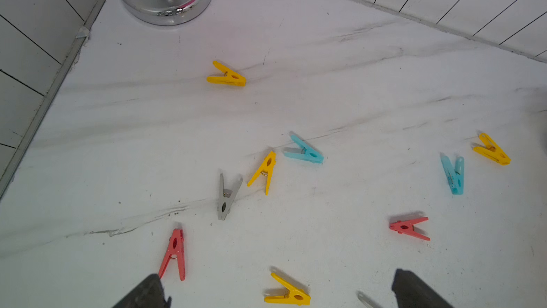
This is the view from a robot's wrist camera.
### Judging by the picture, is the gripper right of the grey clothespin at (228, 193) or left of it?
right

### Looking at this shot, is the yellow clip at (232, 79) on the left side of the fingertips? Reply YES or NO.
YES

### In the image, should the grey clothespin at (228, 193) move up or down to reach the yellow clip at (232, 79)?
up

